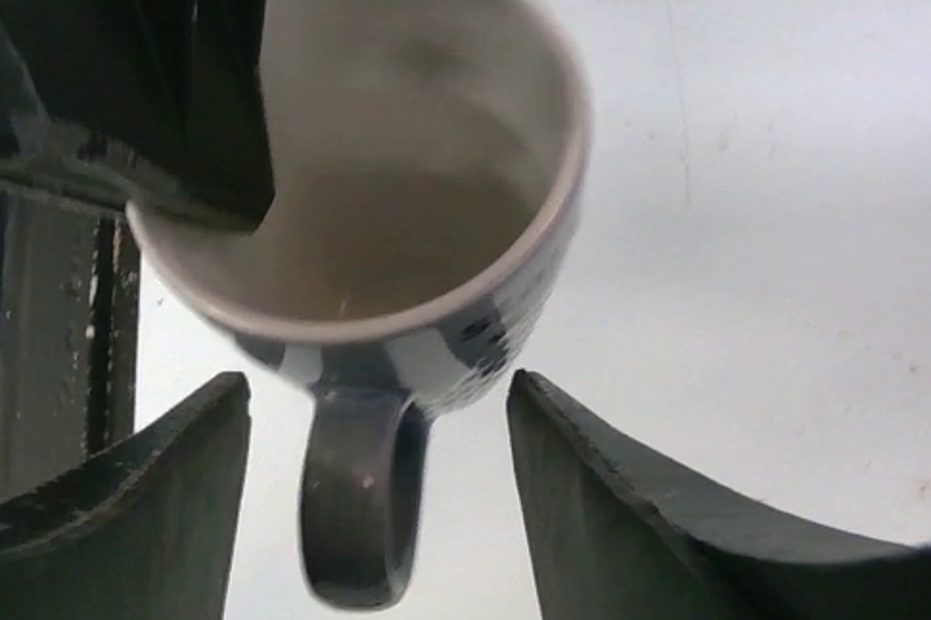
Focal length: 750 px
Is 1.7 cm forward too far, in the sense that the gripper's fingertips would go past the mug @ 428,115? no
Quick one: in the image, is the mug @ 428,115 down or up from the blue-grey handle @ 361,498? up
